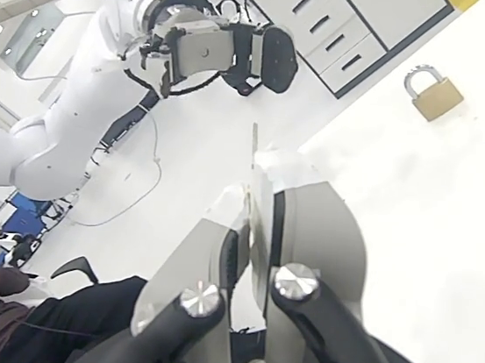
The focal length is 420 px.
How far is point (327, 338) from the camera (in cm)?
7.8
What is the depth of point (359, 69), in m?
2.435
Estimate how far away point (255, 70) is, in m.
0.400
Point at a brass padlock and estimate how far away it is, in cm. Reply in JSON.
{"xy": [444, 96], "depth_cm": 46.1}
